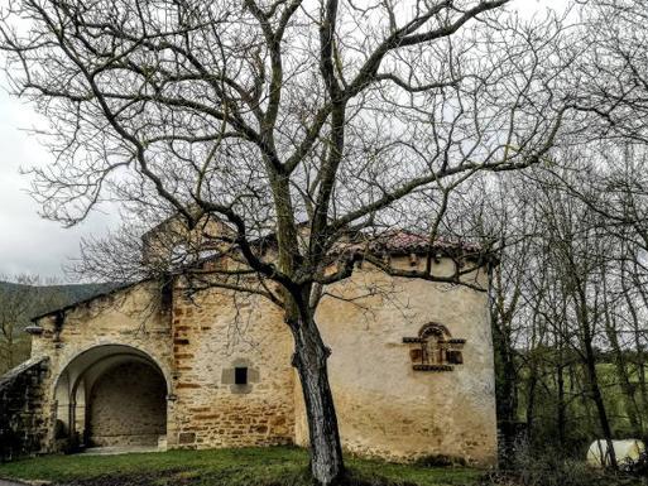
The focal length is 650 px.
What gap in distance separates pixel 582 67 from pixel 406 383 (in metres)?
7.00

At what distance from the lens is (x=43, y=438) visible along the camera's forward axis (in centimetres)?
1580

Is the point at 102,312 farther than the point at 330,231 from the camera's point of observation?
Yes

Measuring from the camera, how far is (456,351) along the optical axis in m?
12.9

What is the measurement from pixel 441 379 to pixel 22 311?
80.7 ft

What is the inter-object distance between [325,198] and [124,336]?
9.41 m

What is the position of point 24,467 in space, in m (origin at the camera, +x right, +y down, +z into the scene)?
(-6.32, 4.75, 13.55)

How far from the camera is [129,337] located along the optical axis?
16.4 meters

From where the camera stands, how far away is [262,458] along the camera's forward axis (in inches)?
509

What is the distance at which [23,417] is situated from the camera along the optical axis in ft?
49.9

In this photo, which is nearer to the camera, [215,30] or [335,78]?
[215,30]

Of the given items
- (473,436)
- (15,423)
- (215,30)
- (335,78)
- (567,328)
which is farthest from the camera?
(567,328)

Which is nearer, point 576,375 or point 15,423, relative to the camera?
point 15,423

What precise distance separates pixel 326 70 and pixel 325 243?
2377 millimetres

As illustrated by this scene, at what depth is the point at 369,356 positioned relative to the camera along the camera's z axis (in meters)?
13.0

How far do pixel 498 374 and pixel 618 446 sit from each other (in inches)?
145

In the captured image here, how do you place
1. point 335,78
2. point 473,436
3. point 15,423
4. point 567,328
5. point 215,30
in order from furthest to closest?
point 567,328 > point 15,423 > point 473,436 > point 335,78 > point 215,30

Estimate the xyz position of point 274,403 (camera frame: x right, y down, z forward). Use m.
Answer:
(-1.22, 3.95, 15.93)

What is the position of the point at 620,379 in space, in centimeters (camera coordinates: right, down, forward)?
(764, 351, 1680)

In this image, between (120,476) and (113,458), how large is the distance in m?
2.77

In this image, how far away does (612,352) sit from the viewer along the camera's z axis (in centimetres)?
1703

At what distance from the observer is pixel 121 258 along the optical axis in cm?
1132

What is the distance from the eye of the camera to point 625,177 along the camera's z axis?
1091cm
